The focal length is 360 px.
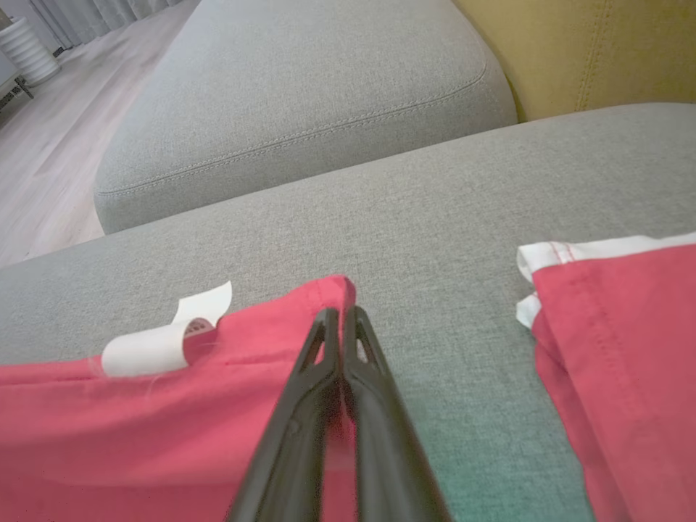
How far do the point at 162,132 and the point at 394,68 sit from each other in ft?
0.96

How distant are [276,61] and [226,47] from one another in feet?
0.46

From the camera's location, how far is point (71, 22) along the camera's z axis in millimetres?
2838

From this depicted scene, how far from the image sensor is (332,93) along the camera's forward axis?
40.7 cm

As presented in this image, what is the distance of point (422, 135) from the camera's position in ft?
1.29

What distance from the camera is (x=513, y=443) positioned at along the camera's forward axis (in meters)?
0.13

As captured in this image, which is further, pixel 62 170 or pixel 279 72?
pixel 62 170

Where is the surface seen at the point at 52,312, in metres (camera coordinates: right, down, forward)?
(-0.213, 0.036, 0.245)

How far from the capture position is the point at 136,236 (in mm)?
301

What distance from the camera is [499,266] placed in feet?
0.59

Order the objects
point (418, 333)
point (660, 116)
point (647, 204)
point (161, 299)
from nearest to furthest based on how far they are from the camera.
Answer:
1. point (418, 333)
2. point (647, 204)
3. point (161, 299)
4. point (660, 116)

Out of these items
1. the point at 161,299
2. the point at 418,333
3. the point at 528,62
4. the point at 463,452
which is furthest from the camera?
the point at 528,62

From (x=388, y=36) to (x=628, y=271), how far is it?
0.43 meters

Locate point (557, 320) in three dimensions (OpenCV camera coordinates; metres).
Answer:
(0.074, 0.021, 0.126)

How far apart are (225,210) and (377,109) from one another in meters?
0.20

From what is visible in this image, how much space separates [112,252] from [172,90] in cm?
33.7

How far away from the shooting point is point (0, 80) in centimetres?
206.7

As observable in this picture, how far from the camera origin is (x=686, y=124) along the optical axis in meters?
0.24

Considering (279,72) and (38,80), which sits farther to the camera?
(38,80)

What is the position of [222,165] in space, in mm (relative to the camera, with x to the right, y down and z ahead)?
(-145, -110, 417)

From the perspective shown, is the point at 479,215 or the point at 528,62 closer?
the point at 479,215

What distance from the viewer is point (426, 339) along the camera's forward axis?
6.34 inches

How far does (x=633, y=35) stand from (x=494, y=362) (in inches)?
12.71
